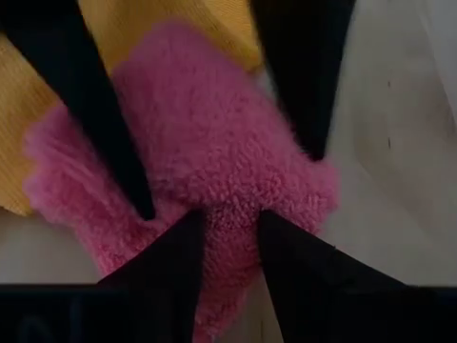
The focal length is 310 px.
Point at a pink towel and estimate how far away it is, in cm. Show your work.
Location: (228, 166)
Endpoints: (96, 262), (260, 91)
Apparent size = sqrt((260 - 96)^2 + (262 - 91)^2) = 237 px
Real size: about 8.2 cm
Depth = focal length * real size / apparent size = 310 * 8.2 / 237 = 10.7 cm
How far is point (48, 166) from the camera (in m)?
0.094
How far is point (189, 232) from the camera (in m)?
0.085
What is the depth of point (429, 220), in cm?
12.5
